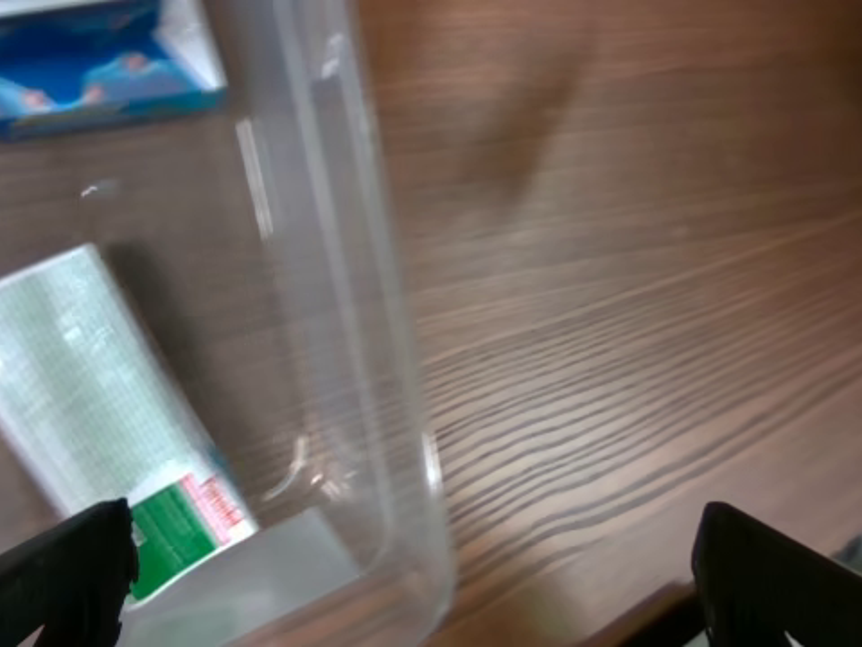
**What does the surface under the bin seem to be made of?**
It seems to be made of dark brown wood, or something with a wood-grain finish.

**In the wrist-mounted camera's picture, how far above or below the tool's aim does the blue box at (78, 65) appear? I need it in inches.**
up 2.6 inches

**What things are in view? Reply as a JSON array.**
["clear plastic bin", "blue box", "white and green box", "wood-grain surface", "black gripper fingers"]

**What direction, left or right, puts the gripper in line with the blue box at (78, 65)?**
left

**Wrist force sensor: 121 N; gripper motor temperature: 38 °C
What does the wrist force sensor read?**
121 N

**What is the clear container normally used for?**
Holding or storing small items

